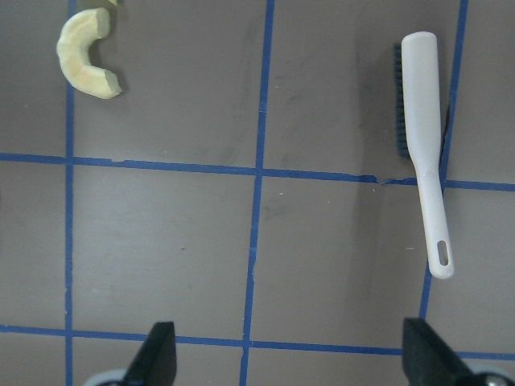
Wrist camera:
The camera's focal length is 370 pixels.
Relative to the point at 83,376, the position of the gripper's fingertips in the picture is higher.
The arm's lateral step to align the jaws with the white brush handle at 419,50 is 7 inches to the right.
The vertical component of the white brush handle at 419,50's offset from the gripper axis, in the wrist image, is 8 inches up.
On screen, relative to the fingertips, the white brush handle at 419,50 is higher.
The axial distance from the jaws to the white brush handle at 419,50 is 11 inches.
